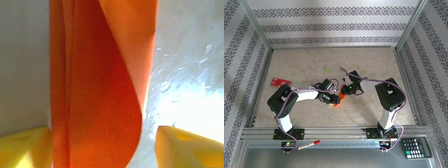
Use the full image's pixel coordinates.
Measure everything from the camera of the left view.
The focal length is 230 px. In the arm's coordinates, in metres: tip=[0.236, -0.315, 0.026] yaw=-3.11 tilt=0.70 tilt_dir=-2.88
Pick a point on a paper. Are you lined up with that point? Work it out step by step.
Paper: pixel (99, 86)
Where the gripper would land if lowered vertically: (89, 125)
Offset right in the picture ≈ 0.006 m
Offset up in the picture ≈ 0.018 m
Picture right, in the arm's axes = (cos(yaw), sin(yaw)) = (cos(-3.11), sin(-3.11)) = (-1.000, -0.032)
Picture up, in the arm's axes = (-sin(yaw), cos(yaw)) = (0.032, -1.000)
Move = offset right × picture right + offset up × picture up = 0.006 × (-1.000, -0.032) + 0.018 × (0.032, -1.000) = (-0.005, -0.018) m
New position = tip + move = (0.236, -0.315) + (-0.005, -0.018) = (0.231, -0.333) m
Length of the move = √((-0.005)² + (-0.018)²) = 0.019 m
Lined up (within 0.02 m)? 0.019 < 0.02, so yes
